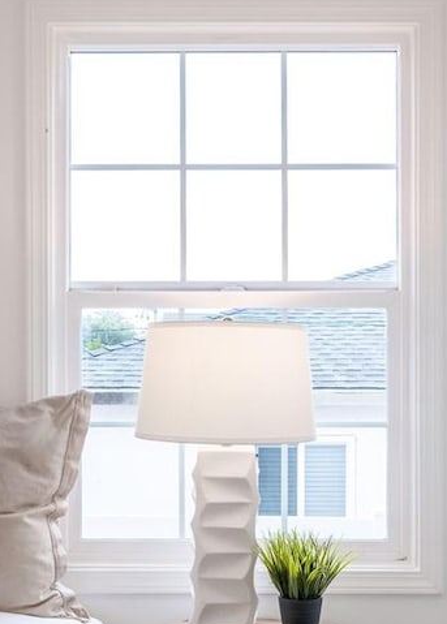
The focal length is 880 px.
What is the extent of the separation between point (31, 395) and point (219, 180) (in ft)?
2.57

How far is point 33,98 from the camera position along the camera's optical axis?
96.4 inches

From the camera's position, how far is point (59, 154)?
2.47m

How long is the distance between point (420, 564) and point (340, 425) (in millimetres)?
432

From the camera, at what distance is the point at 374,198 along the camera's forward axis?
8.05 ft

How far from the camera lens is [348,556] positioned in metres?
2.23

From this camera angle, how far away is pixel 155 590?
2.30 m

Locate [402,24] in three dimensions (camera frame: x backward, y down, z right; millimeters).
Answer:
(-2403, -764, 479)

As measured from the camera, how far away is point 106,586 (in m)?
2.31

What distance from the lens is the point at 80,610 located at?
6.97ft

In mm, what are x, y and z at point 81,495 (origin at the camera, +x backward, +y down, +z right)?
(-2405, 509, -393)

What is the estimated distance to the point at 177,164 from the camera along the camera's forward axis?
2494 mm

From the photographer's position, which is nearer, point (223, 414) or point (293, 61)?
point (223, 414)

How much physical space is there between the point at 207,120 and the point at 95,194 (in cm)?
37

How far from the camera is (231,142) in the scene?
8.19ft

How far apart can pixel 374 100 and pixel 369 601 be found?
1371 millimetres

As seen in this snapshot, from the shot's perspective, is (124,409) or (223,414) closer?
(223,414)

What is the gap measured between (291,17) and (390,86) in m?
0.33

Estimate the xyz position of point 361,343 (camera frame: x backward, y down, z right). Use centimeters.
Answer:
(-241, 9, 38)

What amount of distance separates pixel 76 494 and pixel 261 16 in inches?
54.4

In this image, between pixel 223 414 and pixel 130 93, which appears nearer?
pixel 223 414
